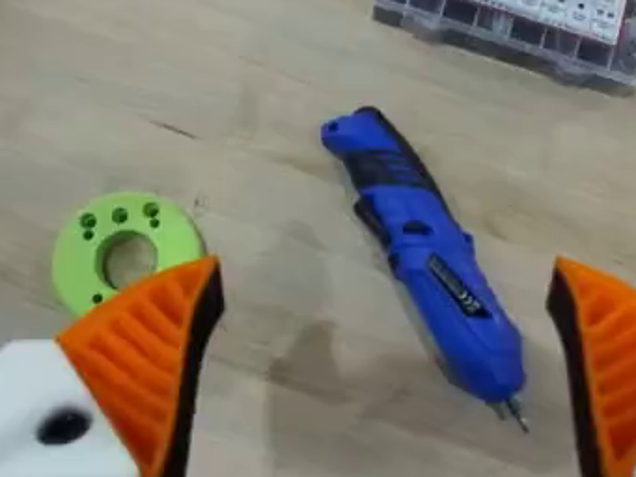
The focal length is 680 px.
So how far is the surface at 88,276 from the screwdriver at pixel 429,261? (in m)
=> 0.206 m
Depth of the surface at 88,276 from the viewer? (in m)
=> 0.423 m
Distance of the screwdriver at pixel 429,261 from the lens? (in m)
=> 0.378 m
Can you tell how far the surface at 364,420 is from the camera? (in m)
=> 0.427 m
